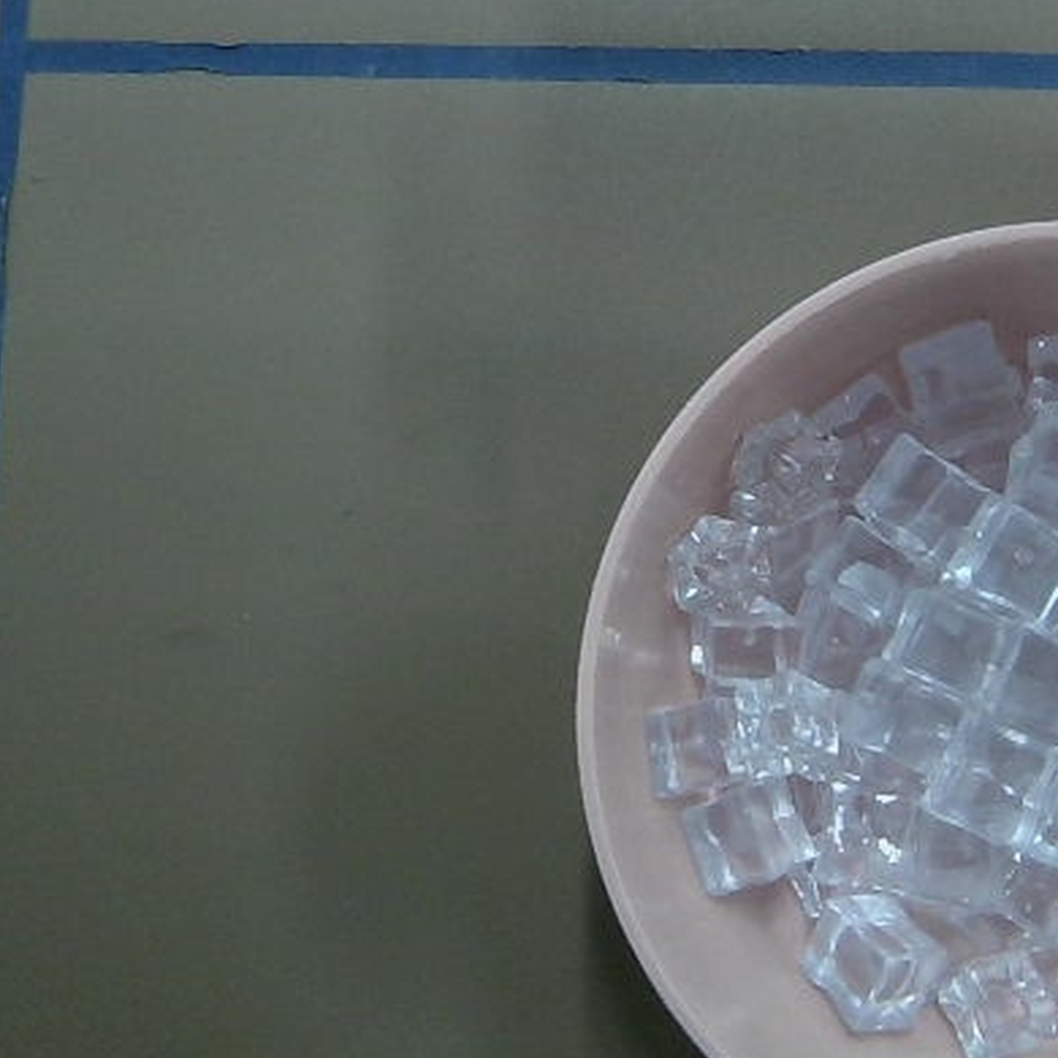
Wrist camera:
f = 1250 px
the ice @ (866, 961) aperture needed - 3.0cm.
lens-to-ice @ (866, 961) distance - 29.7cm.
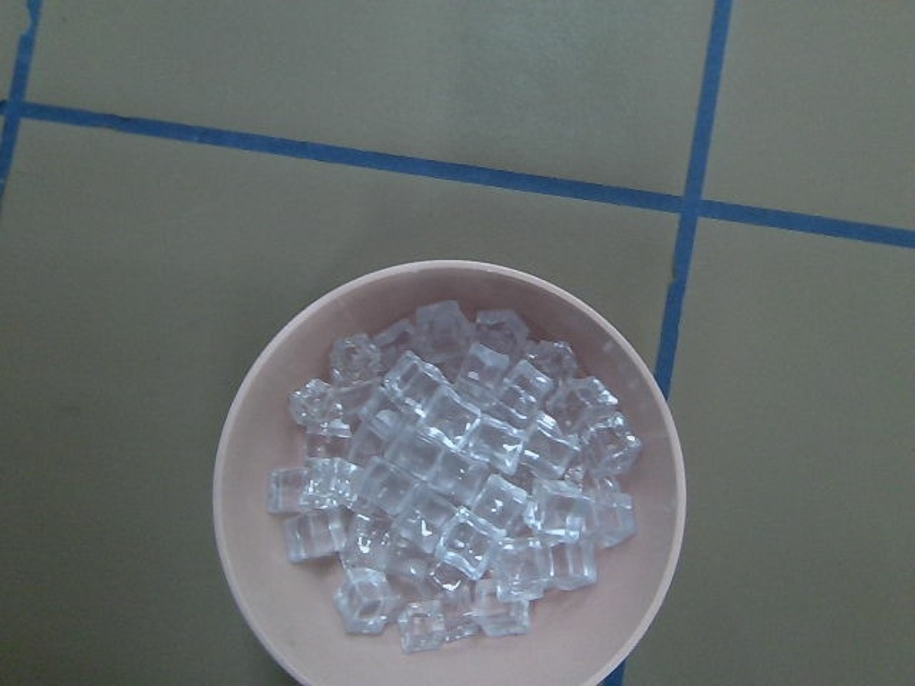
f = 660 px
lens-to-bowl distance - 30.6cm.
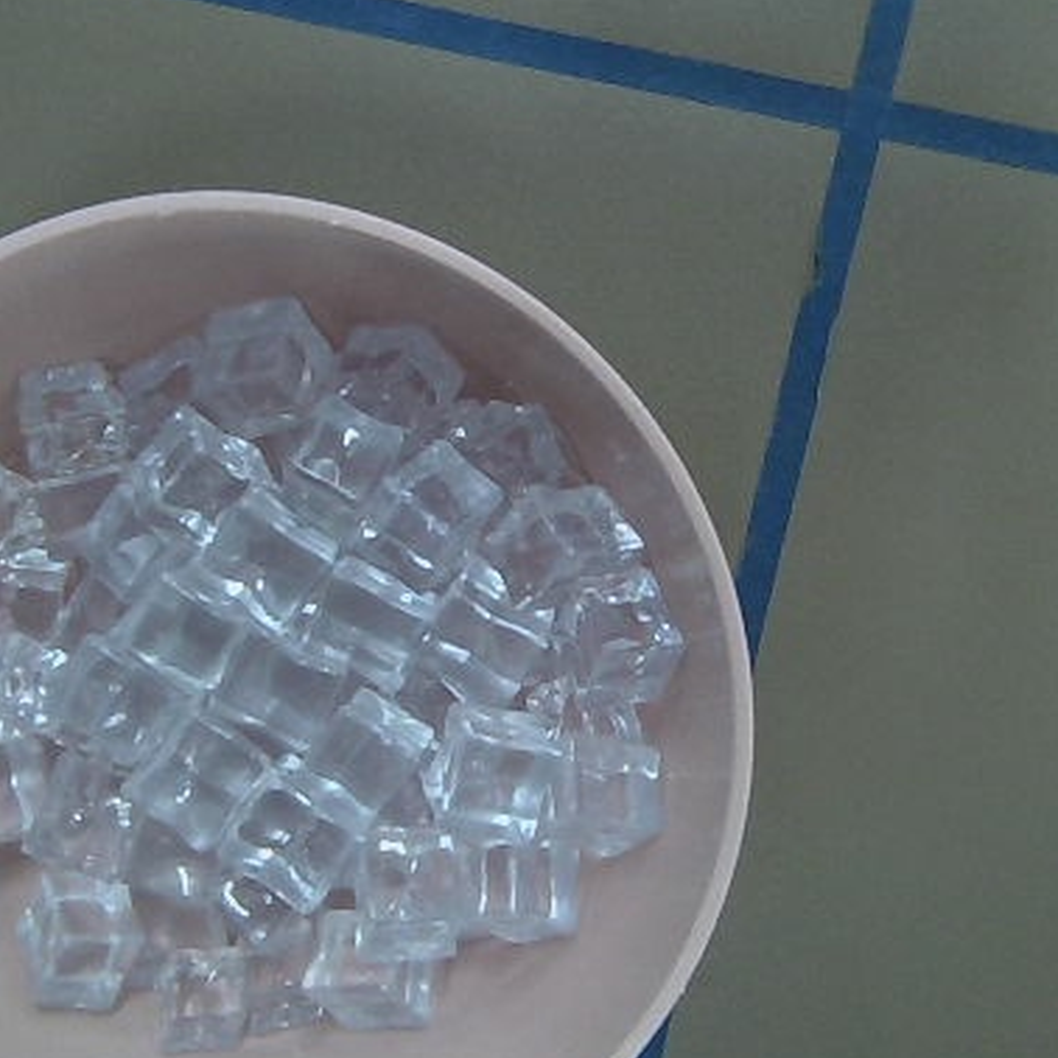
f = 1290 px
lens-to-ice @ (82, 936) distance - 29.8cm.
